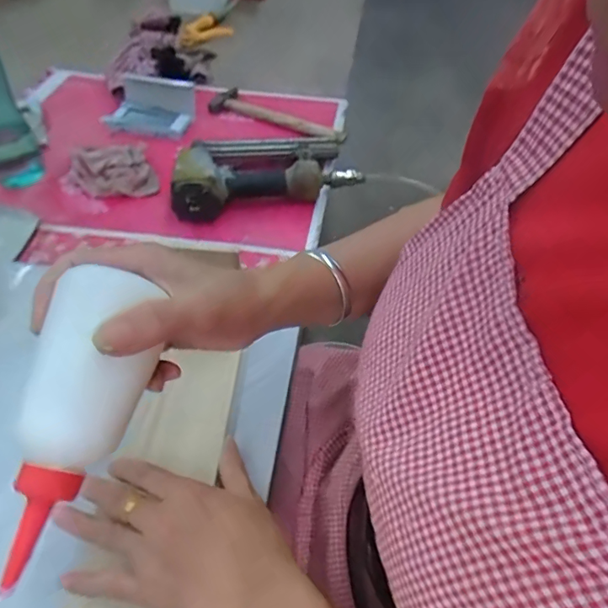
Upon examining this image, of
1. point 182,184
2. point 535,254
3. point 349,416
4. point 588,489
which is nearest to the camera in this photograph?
point 588,489

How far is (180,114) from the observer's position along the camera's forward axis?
794 millimetres

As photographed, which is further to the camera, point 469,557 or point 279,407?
point 279,407

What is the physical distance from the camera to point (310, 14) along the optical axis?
1203 mm

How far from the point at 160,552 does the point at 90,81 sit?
2.746 ft

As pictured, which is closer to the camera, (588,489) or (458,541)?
(588,489)

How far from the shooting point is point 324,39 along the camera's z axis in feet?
3.907

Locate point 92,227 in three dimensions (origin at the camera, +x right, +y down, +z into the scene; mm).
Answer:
(-278, -100, 635)

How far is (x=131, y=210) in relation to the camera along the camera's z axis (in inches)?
25.87

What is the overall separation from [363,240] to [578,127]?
0.193m

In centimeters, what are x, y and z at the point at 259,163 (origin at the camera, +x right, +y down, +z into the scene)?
(-6.2, -19.7, 68.0)

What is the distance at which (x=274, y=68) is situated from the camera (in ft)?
3.549

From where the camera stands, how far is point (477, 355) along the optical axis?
21.3 centimetres

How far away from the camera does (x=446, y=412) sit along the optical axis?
216 mm

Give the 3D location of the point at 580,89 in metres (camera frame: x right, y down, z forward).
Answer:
(0.118, -0.092, 0.207)

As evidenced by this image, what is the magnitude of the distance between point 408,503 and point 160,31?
3.356ft

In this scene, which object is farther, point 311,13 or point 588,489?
point 311,13

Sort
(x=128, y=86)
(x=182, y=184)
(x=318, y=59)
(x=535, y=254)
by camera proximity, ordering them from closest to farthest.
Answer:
(x=535, y=254) → (x=182, y=184) → (x=128, y=86) → (x=318, y=59)

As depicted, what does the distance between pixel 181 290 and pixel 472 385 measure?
0.161 metres

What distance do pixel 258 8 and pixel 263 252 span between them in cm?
86.4

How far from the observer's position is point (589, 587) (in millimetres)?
141

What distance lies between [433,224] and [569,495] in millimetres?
168

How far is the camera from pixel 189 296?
271 millimetres
